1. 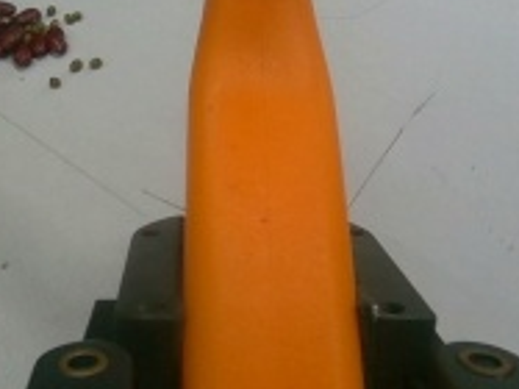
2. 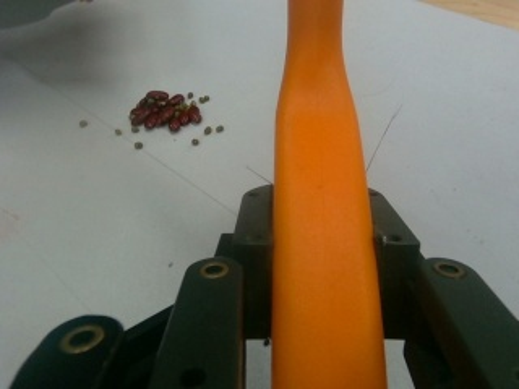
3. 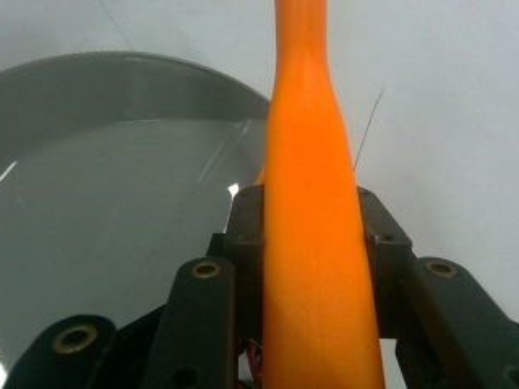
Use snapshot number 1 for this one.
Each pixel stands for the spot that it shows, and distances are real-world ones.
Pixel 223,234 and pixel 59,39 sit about 22 cm from each other.
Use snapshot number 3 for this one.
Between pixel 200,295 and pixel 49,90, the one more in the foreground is pixel 200,295.
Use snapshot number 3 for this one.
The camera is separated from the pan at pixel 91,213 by 16 cm.
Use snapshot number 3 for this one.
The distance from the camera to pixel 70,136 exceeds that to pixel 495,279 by 5 cm.
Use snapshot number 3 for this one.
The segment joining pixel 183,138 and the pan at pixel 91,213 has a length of 6 cm.
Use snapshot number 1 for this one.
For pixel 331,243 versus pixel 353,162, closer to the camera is pixel 331,243.
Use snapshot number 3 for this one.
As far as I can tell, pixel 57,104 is 17 cm from the camera.
